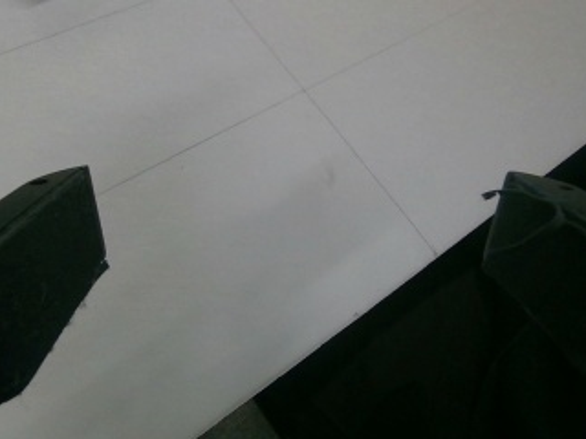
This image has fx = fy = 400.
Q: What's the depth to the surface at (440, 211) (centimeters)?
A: 20 cm from the camera.
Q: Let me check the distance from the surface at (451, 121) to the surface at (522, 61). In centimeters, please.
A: Estimated: 7 cm.
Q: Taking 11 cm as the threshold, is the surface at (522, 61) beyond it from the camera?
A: Yes
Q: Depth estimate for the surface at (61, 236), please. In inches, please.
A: Roughly 3 in from the viewpoint.
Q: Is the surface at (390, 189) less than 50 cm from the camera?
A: Yes
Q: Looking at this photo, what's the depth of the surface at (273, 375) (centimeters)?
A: That's 16 cm.
